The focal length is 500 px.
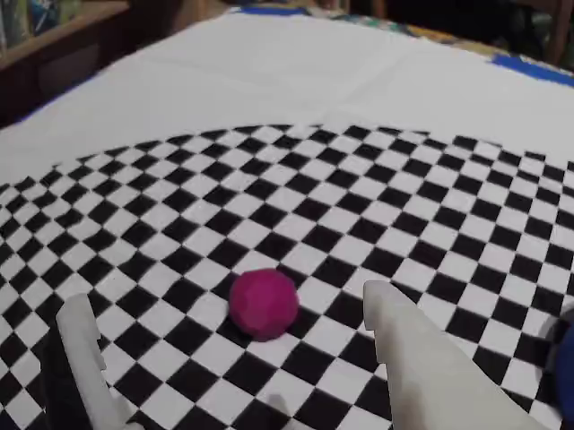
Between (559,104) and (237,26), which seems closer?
(559,104)

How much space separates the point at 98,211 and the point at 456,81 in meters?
0.364

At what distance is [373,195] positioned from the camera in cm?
33.0

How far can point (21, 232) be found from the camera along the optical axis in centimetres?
29.5

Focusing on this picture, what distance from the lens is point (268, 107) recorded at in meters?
0.428

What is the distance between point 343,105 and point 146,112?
184 millimetres

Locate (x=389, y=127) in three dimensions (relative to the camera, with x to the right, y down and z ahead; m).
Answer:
(0.055, -0.069, 0.402)

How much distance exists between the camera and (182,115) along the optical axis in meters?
0.421

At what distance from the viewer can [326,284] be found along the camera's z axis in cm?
26.8

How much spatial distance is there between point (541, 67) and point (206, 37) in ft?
1.405

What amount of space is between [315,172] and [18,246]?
0.746 ft

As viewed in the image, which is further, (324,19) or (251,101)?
(324,19)

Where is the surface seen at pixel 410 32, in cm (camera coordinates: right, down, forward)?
(11.4, -23.3, 59.6)

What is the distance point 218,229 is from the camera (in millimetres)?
303

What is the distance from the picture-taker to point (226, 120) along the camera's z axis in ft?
1.351

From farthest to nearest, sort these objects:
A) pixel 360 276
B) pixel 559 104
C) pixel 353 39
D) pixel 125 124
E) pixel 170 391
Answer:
1. pixel 353 39
2. pixel 559 104
3. pixel 125 124
4. pixel 360 276
5. pixel 170 391

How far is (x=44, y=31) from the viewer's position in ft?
2.811

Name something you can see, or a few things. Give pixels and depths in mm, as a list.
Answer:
- ball (264, 304): 220 mm
